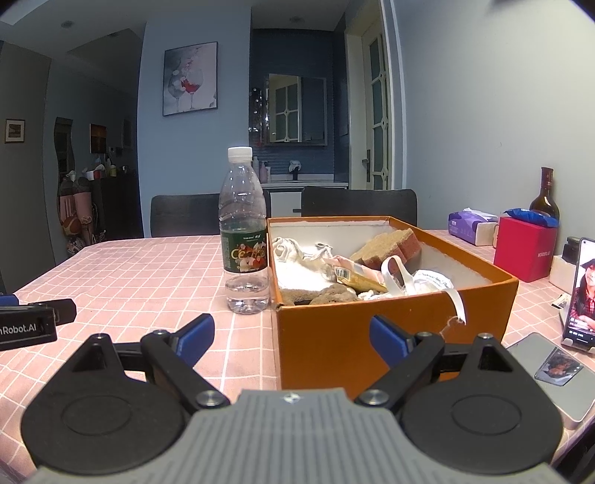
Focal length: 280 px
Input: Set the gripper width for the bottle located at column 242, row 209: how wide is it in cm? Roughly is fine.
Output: The bottle located at column 242, row 209: about 6 centimetres.
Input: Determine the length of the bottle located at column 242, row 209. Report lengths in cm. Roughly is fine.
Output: Looks like 22 centimetres.
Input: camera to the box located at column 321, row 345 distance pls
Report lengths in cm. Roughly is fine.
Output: The depth is 18 centimetres.
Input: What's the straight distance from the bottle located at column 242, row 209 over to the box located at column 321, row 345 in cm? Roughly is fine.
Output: I'd say 22 centimetres.
